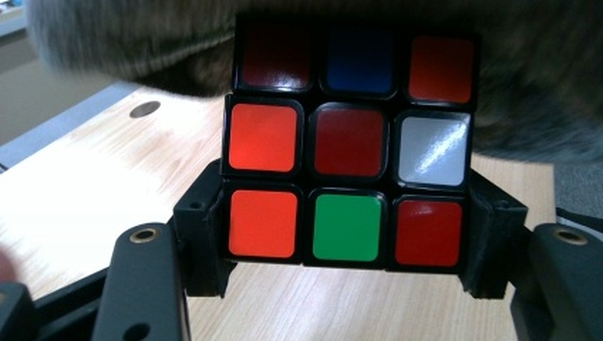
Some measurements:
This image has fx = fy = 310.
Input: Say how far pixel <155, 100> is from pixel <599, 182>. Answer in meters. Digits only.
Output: 1.411
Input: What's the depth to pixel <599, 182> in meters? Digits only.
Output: 1.074
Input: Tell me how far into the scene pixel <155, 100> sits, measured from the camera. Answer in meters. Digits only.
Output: 0.497
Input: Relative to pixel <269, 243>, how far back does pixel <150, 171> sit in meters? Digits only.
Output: 0.270
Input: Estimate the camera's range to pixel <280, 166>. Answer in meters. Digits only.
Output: 0.079
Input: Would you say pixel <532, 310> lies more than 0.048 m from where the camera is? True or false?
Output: true
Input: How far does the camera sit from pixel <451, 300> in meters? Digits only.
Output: 0.188
